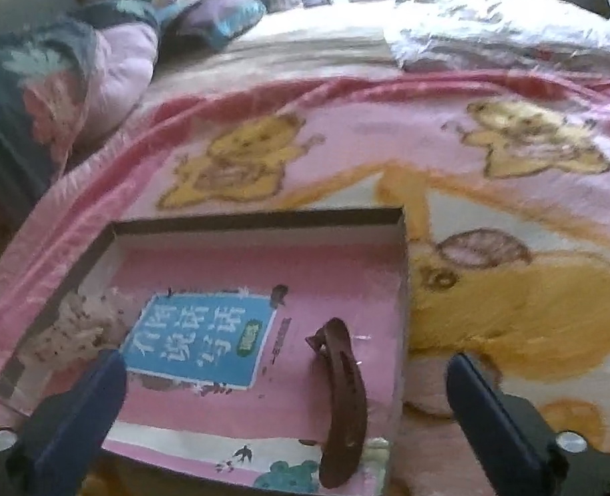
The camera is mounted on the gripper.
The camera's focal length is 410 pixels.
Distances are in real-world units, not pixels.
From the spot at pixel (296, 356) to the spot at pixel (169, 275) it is 6in.
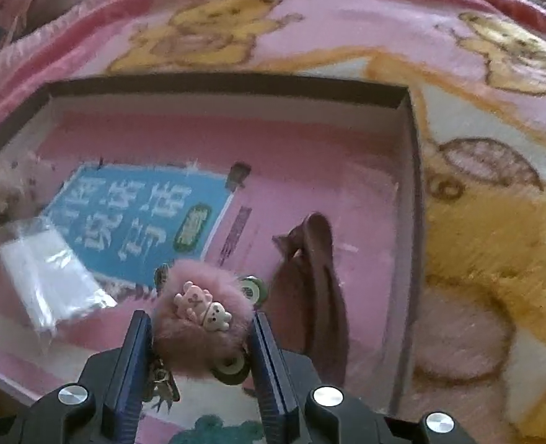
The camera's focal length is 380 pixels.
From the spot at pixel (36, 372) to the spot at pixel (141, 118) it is 8in.
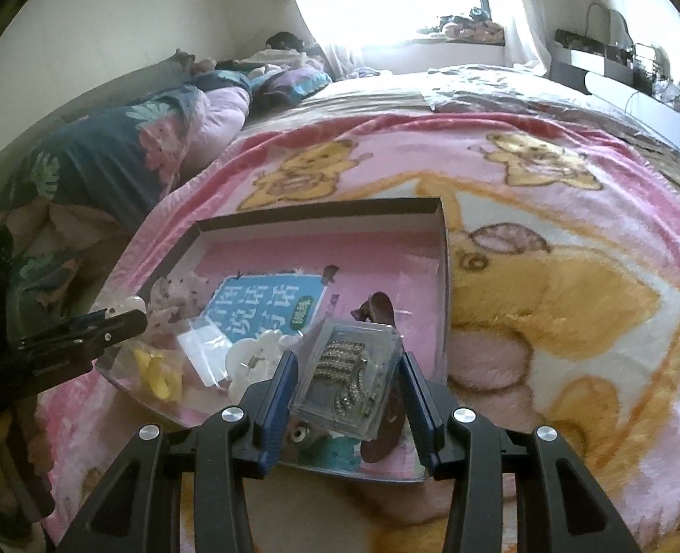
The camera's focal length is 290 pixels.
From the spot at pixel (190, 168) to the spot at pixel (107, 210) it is 11in.
